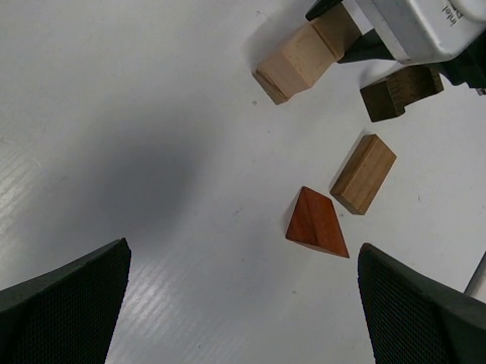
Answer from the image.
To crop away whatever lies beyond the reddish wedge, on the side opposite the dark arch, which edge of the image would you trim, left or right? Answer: left
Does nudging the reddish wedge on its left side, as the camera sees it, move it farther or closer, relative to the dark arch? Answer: closer
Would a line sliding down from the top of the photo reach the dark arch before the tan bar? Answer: yes
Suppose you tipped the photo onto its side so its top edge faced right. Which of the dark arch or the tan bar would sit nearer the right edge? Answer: the dark arch
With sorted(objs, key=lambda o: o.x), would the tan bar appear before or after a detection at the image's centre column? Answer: after
